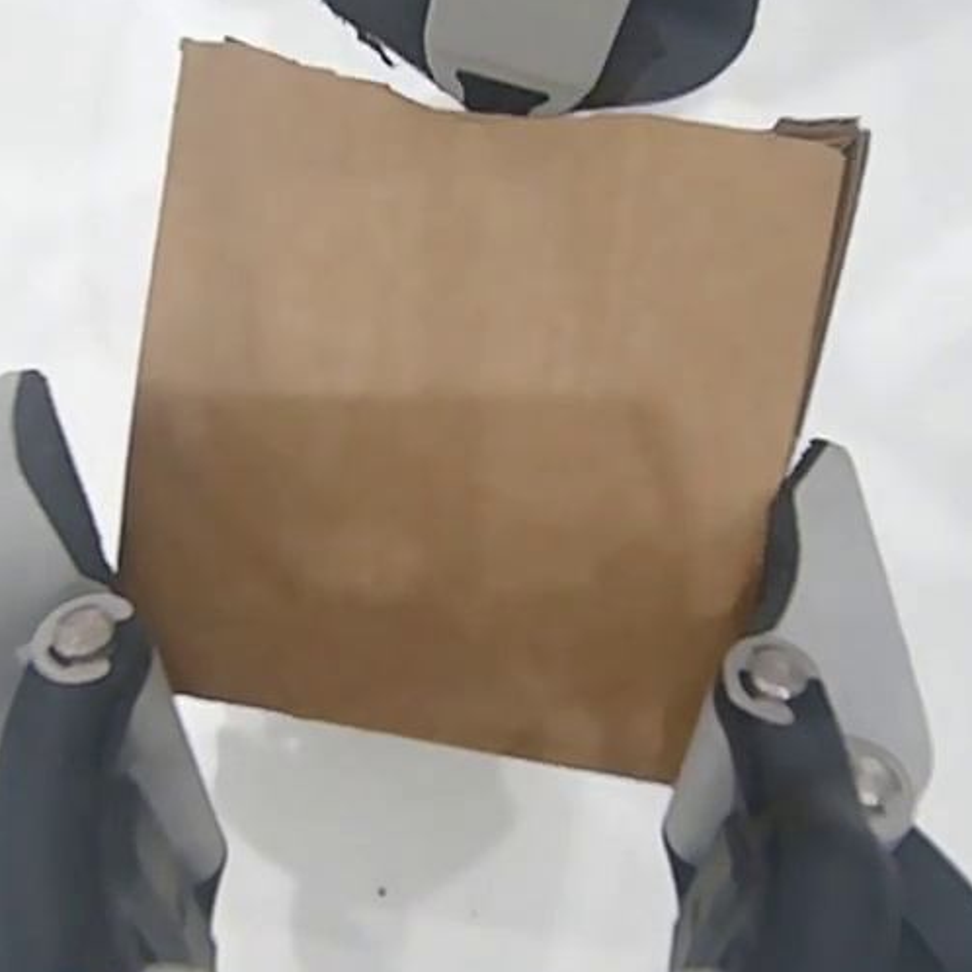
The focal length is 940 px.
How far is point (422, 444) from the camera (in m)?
0.108
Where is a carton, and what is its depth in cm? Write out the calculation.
Location: (500, 311)
Endpoints: (140, 365), (789, 457)
Size in pixels = sqrt((789 - 140)^2 + (457 - 365)^2) = 655 px
True size: about 7.7 cm
Distance = focal length * true size / size in pixels = 940 * 7.7 / 655 = 11.1 cm
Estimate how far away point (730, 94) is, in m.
0.218
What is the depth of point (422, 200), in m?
0.110
